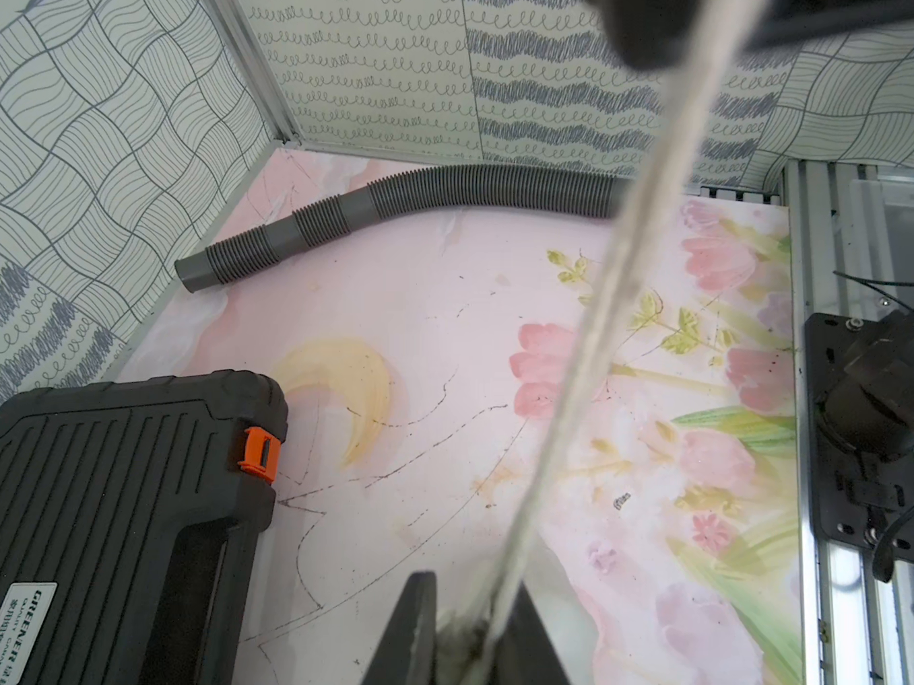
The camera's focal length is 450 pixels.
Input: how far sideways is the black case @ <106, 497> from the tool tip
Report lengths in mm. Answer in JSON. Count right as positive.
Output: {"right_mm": -298}
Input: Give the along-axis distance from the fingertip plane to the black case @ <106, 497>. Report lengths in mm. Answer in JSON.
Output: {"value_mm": 219}
